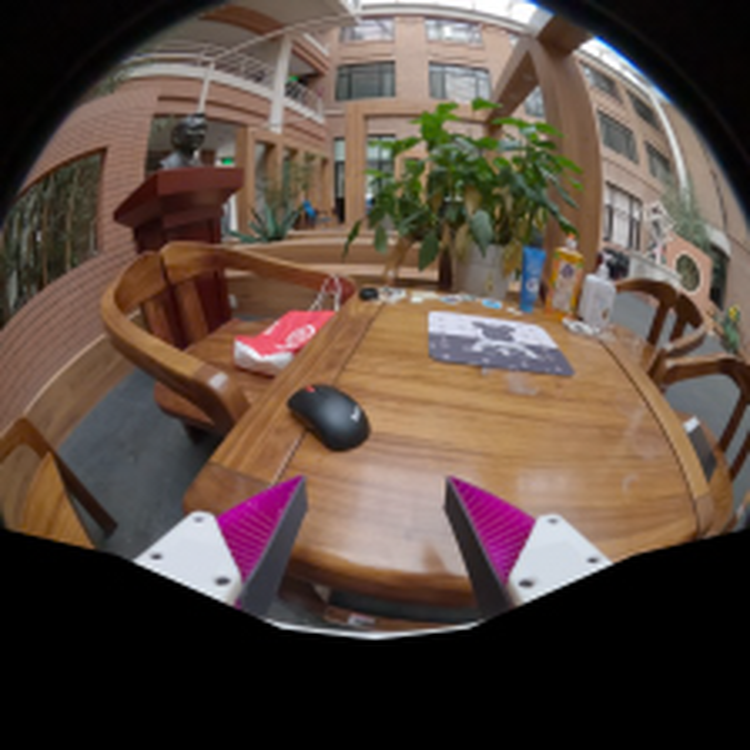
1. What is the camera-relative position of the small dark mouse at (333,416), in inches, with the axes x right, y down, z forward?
(-1.6, 1.7, 11.3)
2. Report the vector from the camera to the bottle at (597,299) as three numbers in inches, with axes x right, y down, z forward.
(22.0, -7.4, 22.0)
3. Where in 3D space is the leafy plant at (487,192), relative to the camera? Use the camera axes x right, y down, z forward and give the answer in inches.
(17.3, -28.1, 36.5)
